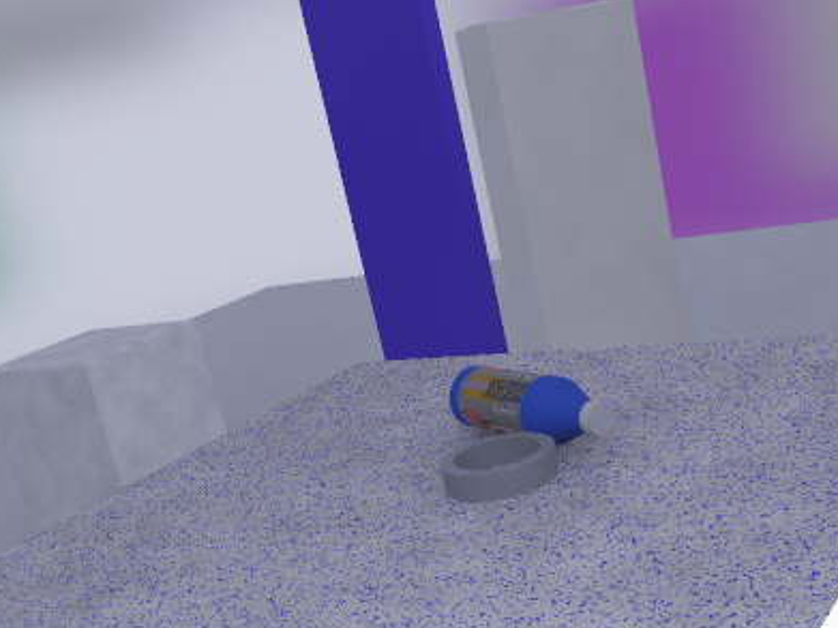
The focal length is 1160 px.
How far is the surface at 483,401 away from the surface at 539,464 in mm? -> 150
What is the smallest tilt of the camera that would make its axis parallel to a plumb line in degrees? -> 79
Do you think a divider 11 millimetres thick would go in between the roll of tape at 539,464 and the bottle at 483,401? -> No.
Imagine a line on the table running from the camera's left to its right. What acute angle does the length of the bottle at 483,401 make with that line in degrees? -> 57
